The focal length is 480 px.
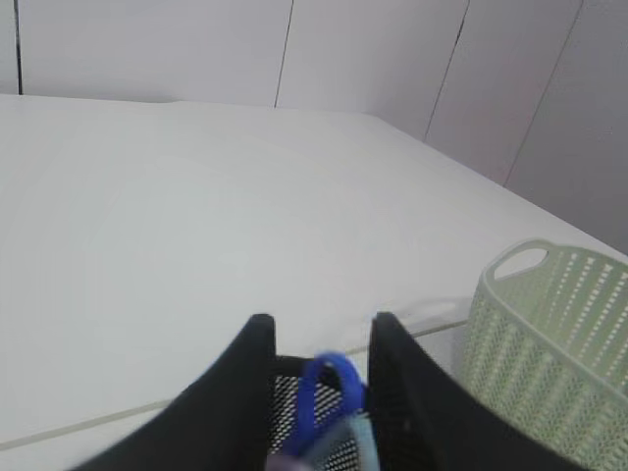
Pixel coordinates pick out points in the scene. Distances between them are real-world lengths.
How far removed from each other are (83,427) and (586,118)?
1158mm

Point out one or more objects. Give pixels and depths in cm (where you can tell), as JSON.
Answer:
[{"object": "blue-handled scissors", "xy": [326, 393], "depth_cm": 18.5}, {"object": "holder", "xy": [291, 395]}]

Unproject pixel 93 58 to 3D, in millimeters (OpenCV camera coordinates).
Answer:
(-319, -234, 706)

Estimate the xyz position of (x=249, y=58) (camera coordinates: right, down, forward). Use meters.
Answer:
(-0.108, -0.271, 0.815)

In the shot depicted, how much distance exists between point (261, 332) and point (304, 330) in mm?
256

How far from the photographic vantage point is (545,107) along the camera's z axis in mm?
1175

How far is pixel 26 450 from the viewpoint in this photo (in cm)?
23.4

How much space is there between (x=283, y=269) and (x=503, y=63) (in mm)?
883

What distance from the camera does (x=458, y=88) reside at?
41.57 inches

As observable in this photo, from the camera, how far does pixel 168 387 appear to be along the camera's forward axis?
28.5 centimetres

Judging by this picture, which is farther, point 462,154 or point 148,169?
point 462,154

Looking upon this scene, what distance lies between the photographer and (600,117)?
3.485 feet

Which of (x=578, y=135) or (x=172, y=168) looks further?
(x=578, y=135)

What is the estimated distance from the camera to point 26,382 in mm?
268

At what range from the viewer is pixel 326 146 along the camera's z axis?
2.426 ft

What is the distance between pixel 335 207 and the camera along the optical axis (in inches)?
21.73

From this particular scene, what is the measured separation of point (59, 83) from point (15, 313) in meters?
0.498

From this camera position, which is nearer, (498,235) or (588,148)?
(498,235)
